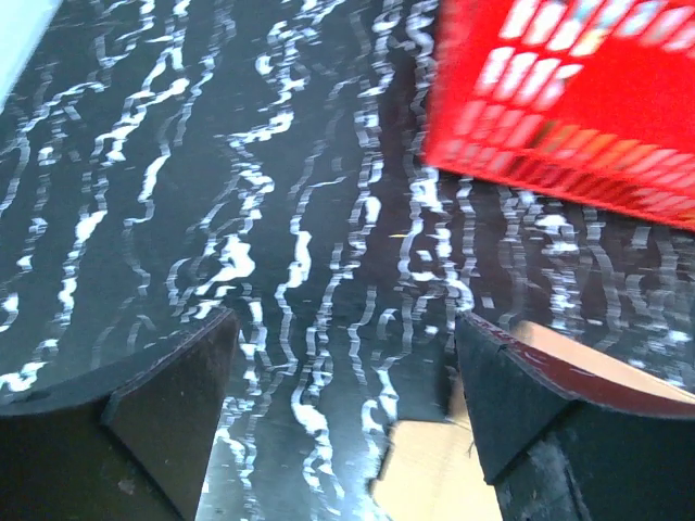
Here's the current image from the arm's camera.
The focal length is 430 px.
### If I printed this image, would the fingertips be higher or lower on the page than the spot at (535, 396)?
Higher.

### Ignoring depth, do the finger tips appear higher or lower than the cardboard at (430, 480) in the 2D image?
Higher.

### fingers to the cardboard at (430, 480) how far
Roughly 226 millimeters.

